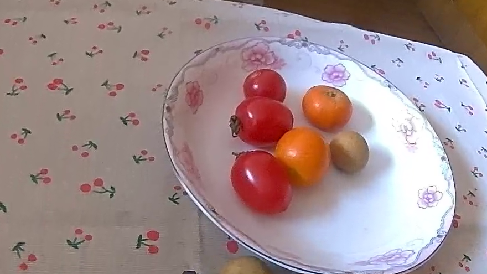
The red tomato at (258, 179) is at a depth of 8 inches.
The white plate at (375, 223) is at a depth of 10 inches.
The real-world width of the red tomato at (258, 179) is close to 1 inch.
